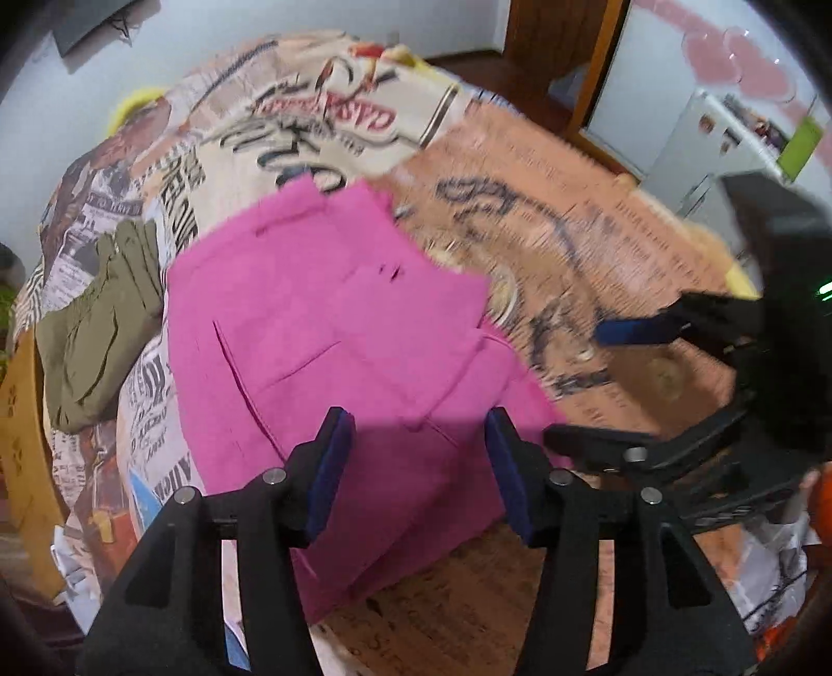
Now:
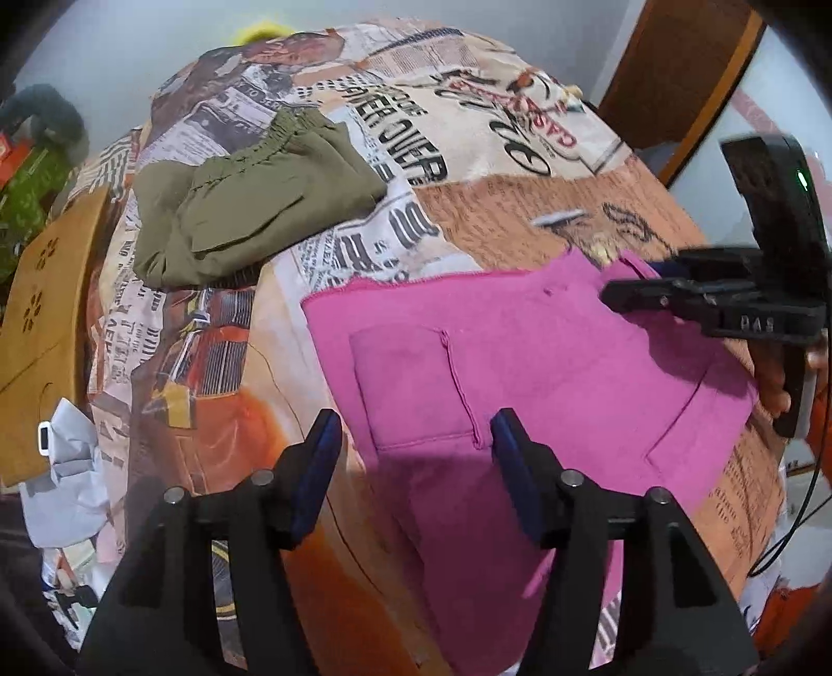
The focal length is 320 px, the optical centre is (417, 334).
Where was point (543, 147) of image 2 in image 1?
[343, 148]
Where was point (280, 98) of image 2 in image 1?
[123, 198]
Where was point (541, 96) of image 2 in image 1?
[342, 83]
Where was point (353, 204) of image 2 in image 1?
[143, 331]
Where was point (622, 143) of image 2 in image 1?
[458, 90]
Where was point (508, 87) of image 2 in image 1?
[316, 85]
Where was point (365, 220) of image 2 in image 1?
[159, 339]
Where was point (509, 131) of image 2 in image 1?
[285, 156]
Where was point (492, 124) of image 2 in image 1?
[261, 159]
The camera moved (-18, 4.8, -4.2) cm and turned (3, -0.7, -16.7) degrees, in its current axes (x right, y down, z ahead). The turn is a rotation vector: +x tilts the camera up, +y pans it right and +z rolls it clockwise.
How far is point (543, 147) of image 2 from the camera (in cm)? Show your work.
Same point in image 1: (343, 148)
Lens distortion: too large to triangulate
Depth by eye ≈ 34.0 cm
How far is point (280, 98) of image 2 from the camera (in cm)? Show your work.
Same point in image 1: (123, 198)
Lens distortion: too large to triangulate
Depth by eye ≈ 38.7 cm
